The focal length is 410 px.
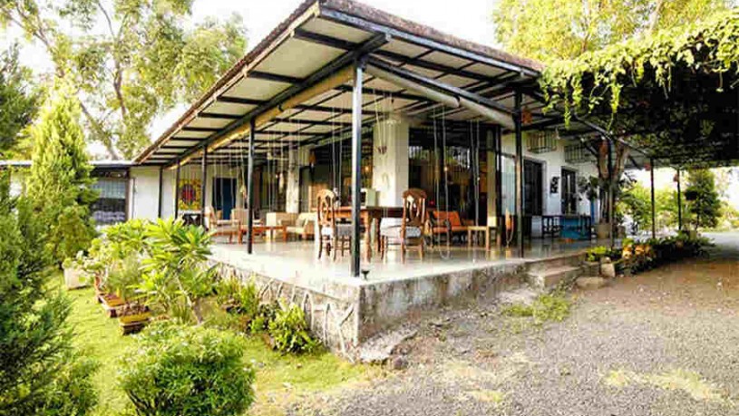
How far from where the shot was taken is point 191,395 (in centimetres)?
215

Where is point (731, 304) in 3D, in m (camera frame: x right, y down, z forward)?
(4.11, 1.09, 4.63)

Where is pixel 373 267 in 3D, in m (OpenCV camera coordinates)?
(0.04, 0.71, 4.83)

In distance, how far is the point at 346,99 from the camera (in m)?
6.87

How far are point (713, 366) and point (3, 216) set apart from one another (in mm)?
4515

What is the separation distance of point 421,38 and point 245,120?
13.7ft

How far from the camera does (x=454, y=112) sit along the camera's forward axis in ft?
26.3

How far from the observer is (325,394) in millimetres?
3047

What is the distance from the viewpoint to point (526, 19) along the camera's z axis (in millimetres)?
11977

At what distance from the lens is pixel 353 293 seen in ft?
12.3

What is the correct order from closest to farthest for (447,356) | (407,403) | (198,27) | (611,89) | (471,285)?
(407,403) → (447,356) → (471,285) → (611,89) → (198,27)

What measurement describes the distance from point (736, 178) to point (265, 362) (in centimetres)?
3187

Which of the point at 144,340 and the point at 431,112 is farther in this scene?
the point at 431,112

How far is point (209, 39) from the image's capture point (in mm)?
16156

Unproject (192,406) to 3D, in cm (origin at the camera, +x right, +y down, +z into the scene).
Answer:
(-92, 103, 211)

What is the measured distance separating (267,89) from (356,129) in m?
2.18

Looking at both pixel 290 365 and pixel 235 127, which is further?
pixel 235 127

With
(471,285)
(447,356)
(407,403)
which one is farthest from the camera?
(471,285)

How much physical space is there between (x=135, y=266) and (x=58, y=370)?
4.34 metres

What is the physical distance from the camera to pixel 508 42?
12789mm

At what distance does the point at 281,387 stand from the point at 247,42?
17.8 meters

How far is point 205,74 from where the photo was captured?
16.2 meters
